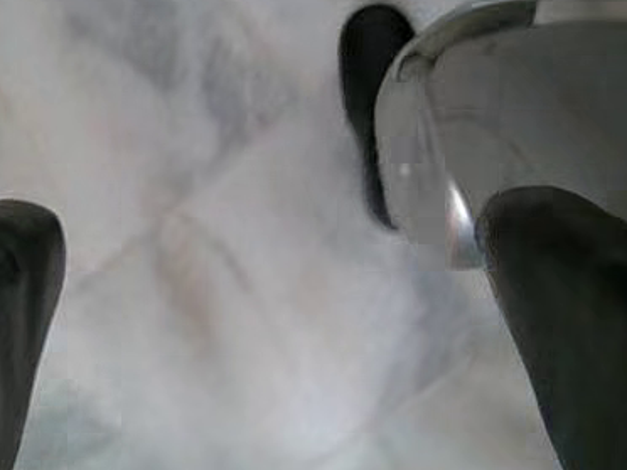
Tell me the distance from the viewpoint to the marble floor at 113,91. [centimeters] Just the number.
58.3
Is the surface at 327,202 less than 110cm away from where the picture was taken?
Yes
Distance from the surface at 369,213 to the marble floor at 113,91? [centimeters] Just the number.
24.8
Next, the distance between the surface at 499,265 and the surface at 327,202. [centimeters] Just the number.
51.0
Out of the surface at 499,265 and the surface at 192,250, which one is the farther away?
surface at 192,250
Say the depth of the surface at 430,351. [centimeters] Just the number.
64.4
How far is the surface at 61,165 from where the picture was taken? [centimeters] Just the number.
59.8
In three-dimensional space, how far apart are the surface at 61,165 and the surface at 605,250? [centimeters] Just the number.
58.2
